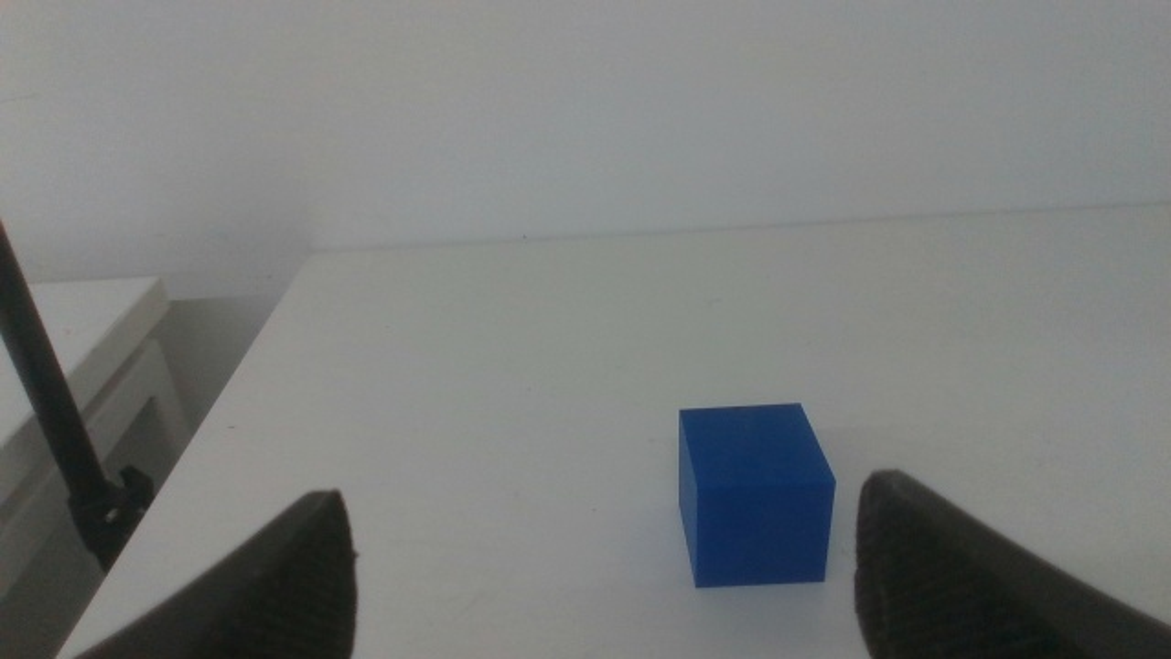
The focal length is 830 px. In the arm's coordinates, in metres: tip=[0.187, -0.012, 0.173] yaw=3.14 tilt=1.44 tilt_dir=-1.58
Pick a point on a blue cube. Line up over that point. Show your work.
Blue cube: at (754, 495)
Where the gripper would land: below the picture
Gap right in the picture ≈ 0.054 m
Gap up in the picture ≈ 0.140 m
Picture right, in the arm's axes = (cos(yaw), sin(yaw)) = (cos(3.14), sin(3.14)) = (-1.000, 0.002)
Picture up, in the arm's axes = (-sin(yaw), cos(yaw)) = (-0.002, -1.000)
Move = gap right × picture right + gap up × picture up = 0.054 × (-1.000, 0.002) + 0.140 × (-0.002, -1.000) = (-0.054, -0.140) m
Target = tip + move = (0.187, -0.012) + (-0.054, -0.140) = (0.133, -0.152) m
Length of the move = √((-0.054)² + (-0.140)²) = 0.150 m
Lined up before the move (within 0.02 m)? 0.150 ≥ 0.02, so no
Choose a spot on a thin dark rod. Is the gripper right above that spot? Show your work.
Thin dark rod: at (44, 396)
Where the gripper would land: below the picture
Gap right in the picture ≈ -0.265 m
Gap up in the picture ≈ 0.249 m
Picture right, in the arm's axes = (cos(yaw), sin(yaw)) = (cos(3.14), sin(3.14)) = (-1.000, 0.002)
Picture up, in the arm's axes = (-sin(yaw), cos(yaw)) = (-0.002, -1.000)
Move = gap right × picture right + gap up × picture up = -0.265 × (-1.000, 0.002) + 0.249 × (-0.002, -1.000) = (0.265, -0.250) m
Target = tip + move = (0.187, -0.012) + (0.265, -0.250) = (0.452, -0.262) m
Length of the move = √(0.265² + (-0.250)²) = 0.364 m
Lined up (within 0.02 m)? 0.364 ≥ 0.02, so no
